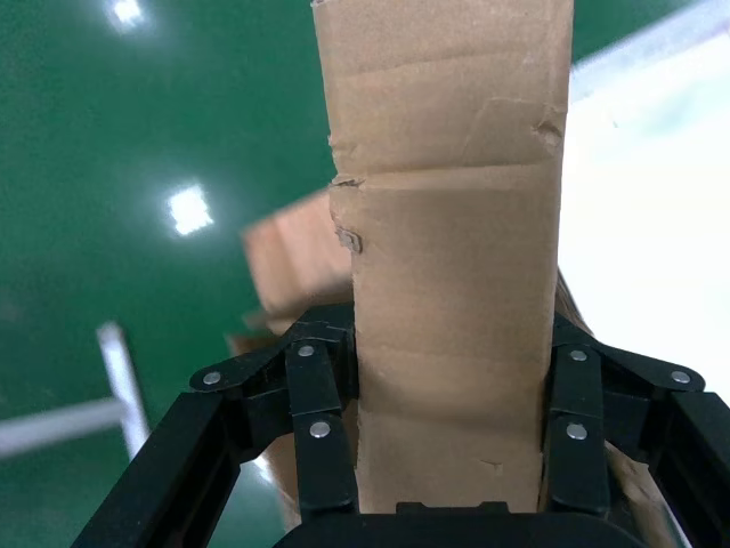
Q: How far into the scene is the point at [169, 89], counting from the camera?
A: 71.2 cm
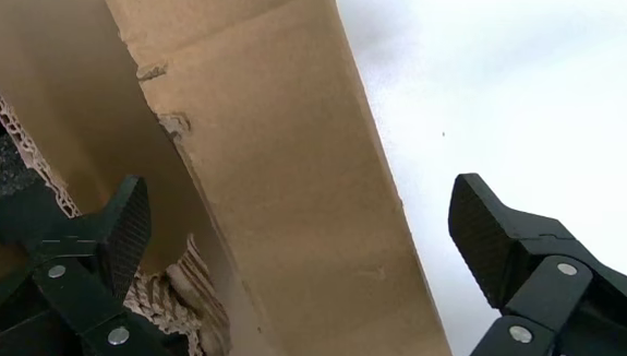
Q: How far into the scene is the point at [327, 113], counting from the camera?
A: 12.2 cm
